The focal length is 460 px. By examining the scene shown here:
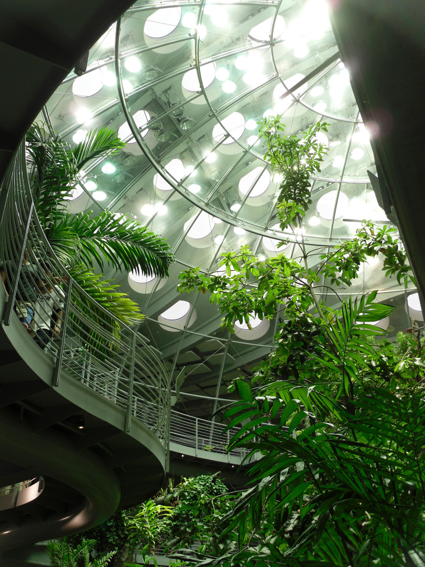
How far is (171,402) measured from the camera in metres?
7.90

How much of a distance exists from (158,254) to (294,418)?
596 centimetres

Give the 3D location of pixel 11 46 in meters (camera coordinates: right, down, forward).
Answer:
(-1.19, -1.40, 2.72)

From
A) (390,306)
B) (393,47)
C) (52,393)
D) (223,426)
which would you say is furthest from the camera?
(223,426)

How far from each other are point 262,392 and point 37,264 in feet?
9.07

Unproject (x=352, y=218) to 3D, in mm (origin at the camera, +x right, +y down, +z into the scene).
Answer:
(4729, -2205, 15615)

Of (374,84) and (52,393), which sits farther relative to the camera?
(52,393)

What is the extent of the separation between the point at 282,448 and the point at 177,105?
1162 centimetres

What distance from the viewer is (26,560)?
11294 millimetres

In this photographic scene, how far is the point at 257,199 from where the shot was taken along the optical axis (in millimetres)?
15454

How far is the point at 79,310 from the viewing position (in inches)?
222

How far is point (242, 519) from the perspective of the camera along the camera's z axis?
2559 millimetres

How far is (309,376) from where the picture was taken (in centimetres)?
443

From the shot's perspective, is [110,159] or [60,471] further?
[110,159]

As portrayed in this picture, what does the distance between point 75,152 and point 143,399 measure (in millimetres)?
4040

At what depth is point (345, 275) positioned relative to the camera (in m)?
4.95

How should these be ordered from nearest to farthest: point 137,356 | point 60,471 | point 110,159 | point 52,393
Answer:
point 52,393
point 60,471
point 137,356
point 110,159

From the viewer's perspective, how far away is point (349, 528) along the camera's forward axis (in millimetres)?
2668

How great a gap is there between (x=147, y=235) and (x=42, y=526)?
5946 millimetres

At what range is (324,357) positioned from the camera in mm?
4904

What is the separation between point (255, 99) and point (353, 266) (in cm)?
936

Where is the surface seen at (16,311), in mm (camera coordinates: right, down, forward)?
(-2067, 300, 4869)

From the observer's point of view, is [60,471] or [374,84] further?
[60,471]
